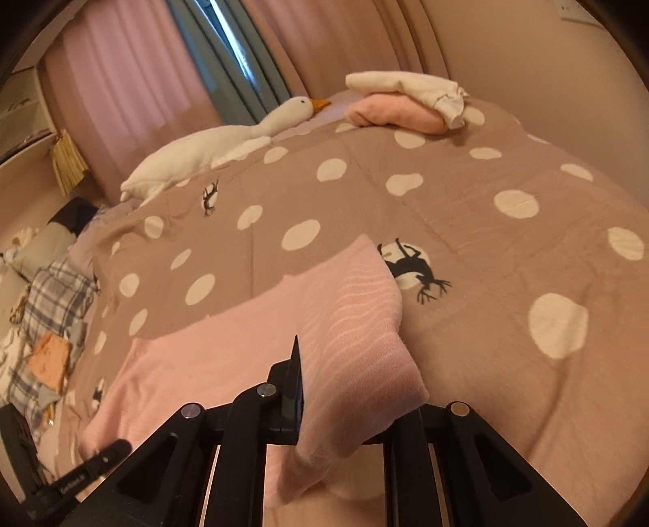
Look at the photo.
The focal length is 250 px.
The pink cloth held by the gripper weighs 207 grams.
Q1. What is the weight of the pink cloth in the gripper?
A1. The pink cloth weighs 207 grams.

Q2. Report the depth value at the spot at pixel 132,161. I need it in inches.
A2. Around 43.7 in.

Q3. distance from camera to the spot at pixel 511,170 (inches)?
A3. The depth is 11.9 in.

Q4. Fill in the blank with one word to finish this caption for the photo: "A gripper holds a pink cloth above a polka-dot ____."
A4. Bedspread

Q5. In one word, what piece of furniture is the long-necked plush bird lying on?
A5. Bed

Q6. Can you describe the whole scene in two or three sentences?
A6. A black gripper holds a pink cloth over a bed covered with a brownish-pink spread with pale dots and dark deer-like figures. A white plush bird with an orange beak lies on the far side of the bed, near a small stack of folded white and peach cloths. Pink and grey-blue curtains hang behind, and assorted fabrics are piled on the left.

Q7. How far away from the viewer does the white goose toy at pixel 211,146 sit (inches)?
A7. Its depth is about 26.7 in.

